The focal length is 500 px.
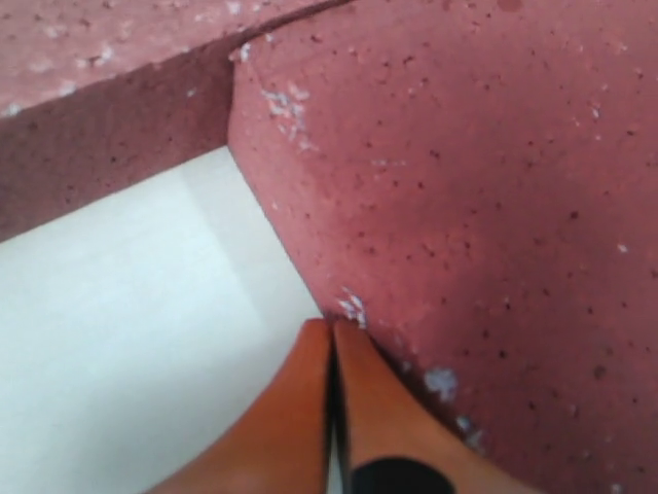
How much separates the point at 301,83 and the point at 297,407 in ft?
0.198

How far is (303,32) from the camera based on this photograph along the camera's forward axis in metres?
0.104

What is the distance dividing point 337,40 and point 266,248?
5.7 centimetres

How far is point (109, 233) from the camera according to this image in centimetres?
12.6

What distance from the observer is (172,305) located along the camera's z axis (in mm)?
126

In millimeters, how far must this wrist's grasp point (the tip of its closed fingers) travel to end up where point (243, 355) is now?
23

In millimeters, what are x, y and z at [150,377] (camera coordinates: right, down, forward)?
(-42, 36, 120)

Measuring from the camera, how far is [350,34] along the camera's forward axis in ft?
0.348

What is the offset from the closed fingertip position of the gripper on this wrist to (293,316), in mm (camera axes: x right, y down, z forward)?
(-10, -8, 11)

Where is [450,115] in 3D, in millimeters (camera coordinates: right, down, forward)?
(26, -23, 106)

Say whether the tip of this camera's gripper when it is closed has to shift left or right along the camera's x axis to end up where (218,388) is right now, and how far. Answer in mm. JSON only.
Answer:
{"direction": "left", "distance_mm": 28}

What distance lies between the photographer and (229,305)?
0.424ft

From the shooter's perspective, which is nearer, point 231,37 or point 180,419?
point 231,37

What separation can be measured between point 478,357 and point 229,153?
83 millimetres

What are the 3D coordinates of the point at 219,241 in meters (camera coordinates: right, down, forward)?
(-0.028, 0.004, 0.133)

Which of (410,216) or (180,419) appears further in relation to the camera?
(180,419)

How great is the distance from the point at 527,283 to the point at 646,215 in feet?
0.114

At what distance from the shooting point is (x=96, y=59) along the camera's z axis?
0.089 meters

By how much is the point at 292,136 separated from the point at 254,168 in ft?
0.097

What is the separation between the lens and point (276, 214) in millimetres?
128

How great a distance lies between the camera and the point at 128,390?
4.66 inches

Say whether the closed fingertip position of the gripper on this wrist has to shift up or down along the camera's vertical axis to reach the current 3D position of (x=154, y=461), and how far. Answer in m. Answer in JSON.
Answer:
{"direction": "down", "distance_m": 0.022}

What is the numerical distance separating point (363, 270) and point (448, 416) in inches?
1.17

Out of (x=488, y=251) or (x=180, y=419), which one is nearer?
(x=488, y=251)

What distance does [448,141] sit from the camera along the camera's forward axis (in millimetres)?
104
